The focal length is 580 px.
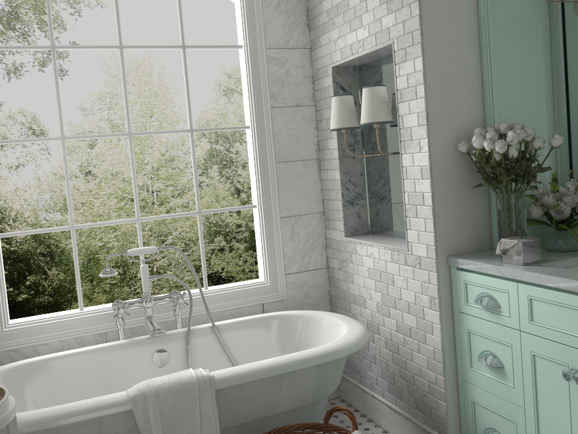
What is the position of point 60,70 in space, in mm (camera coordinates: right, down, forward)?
(-3162, -2023, 7981)

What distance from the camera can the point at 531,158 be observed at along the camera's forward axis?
267 centimetres

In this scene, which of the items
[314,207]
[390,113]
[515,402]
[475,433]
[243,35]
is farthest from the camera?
[314,207]

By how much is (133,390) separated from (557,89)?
8.44ft

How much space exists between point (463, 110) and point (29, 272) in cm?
685

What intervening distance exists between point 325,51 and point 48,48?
1.67 meters

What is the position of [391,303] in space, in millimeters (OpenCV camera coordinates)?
(586, 491, 3352)

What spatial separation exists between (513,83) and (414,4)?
2.18ft

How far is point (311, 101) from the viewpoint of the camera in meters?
3.93

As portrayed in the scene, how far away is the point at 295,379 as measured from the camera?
284cm

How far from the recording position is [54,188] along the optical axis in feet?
26.4

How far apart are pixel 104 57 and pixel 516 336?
23.8 ft

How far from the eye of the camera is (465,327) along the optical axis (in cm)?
290

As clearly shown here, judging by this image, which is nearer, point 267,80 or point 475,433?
point 475,433

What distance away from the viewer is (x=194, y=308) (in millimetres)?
3689

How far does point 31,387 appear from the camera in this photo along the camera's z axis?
3.04 metres

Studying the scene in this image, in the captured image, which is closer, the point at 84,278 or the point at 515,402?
the point at 515,402

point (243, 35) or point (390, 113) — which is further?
point (243, 35)

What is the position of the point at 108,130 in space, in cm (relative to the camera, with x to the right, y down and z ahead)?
(-259, -123, 828)

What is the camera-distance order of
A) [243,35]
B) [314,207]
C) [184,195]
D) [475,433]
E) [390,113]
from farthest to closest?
[184,195]
[314,207]
[243,35]
[390,113]
[475,433]

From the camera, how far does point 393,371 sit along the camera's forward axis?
342cm

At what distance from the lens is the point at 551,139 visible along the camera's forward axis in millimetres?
2666

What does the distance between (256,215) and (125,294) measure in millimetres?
5253
